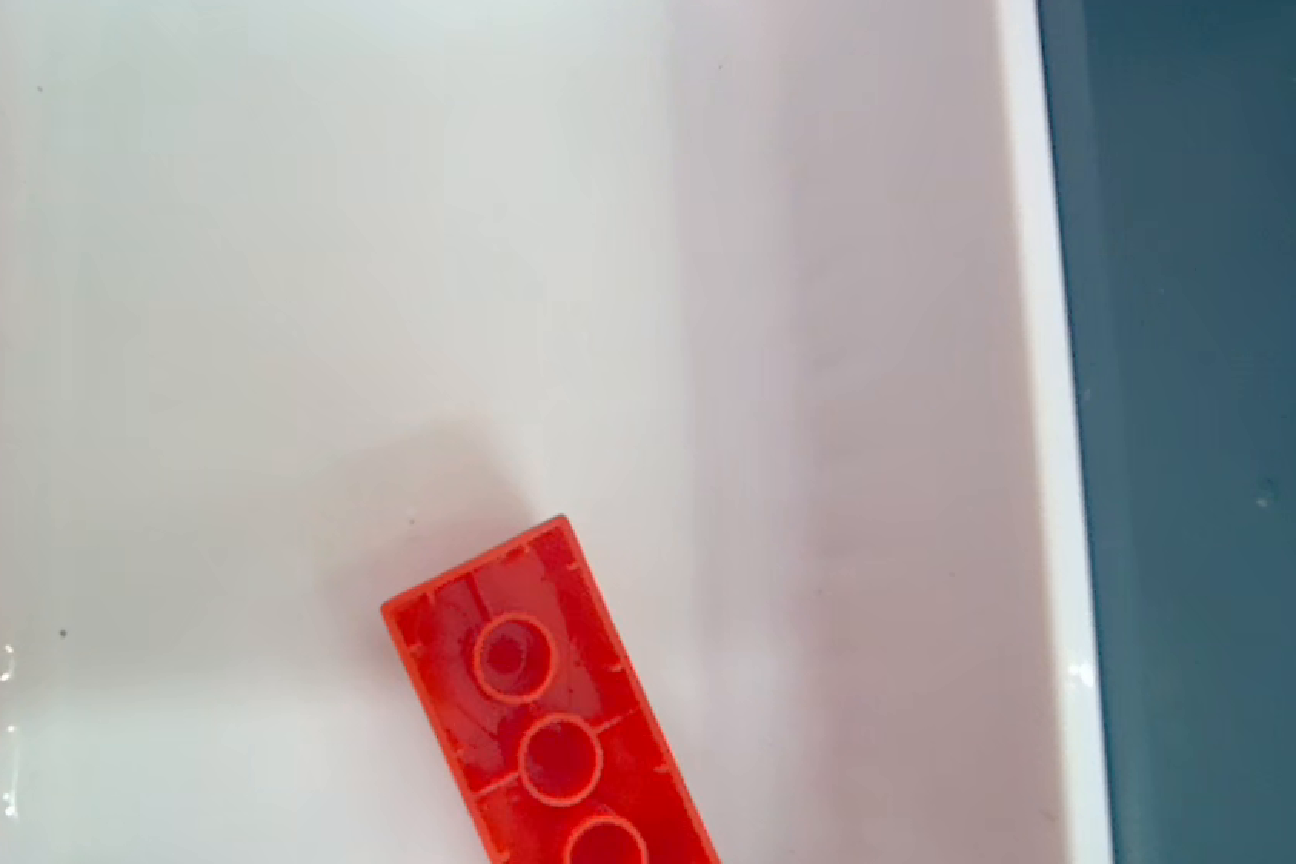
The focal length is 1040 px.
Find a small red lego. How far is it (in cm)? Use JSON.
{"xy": [506, 640], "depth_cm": 16.0}
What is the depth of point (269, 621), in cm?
17.7
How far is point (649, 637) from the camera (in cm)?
18.5
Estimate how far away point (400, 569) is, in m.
0.180
